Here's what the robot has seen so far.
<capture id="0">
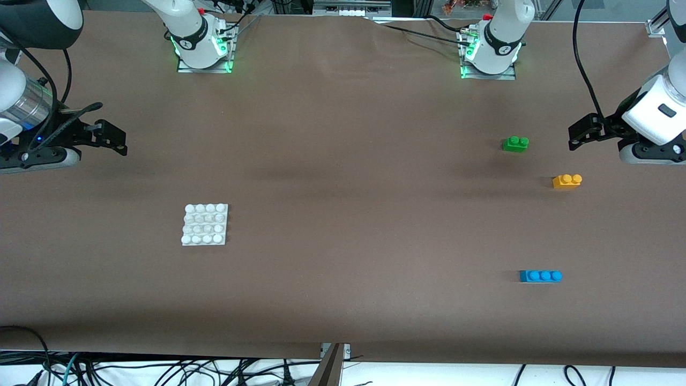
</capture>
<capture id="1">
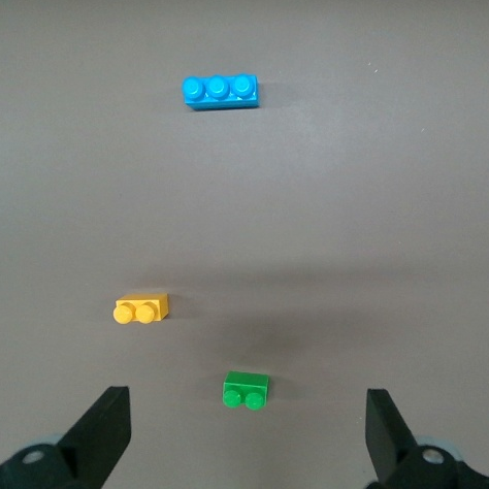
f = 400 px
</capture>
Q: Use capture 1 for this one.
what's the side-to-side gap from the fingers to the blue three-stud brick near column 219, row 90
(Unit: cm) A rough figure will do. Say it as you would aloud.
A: six centimetres left
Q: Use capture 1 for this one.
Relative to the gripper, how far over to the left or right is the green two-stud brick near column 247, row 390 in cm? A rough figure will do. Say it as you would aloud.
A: three centimetres left
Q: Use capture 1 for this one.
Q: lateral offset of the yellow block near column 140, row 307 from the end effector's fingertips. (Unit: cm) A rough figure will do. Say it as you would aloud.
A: eighteen centimetres left
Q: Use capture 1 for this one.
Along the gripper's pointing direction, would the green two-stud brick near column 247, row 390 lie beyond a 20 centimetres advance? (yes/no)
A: yes
